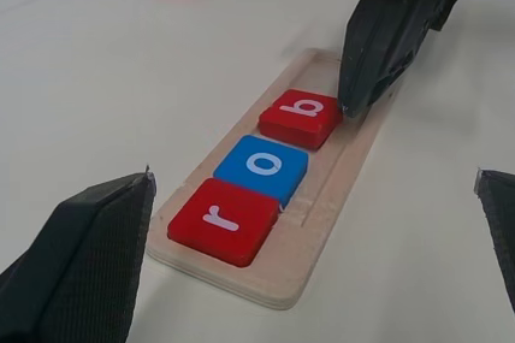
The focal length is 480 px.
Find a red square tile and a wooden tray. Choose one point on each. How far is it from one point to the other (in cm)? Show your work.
Red square tile: at (226, 220), depth: about 16.9 cm
Wooden tray: at (274, 278), depth: about 15.7 cm
Offset in the image plane: about 2.4 cm
Depth offset = 16.9 - 15.7 = 1.2 cm
Straight-line distance = sqrt(offset in the image plane^2 + depth offset^2) = sqrt(2.4^2 + 1.2^2) = 2.7 cm
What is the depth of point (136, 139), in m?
0.220
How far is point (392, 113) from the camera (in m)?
0.246
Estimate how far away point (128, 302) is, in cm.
8.7
